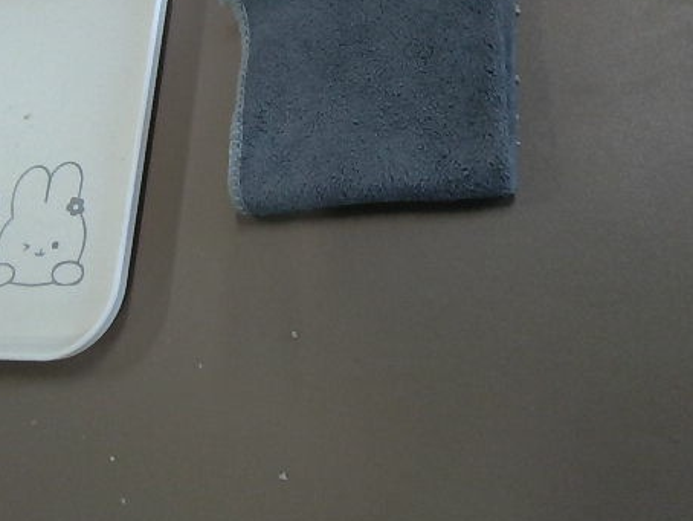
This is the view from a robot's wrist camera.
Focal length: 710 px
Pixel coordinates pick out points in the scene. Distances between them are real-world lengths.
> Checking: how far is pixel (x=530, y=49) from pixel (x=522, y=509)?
18.0 cm
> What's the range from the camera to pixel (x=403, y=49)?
29.8 cm
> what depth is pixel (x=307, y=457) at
28.2 cm
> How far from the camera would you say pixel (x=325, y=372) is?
28.8 cm
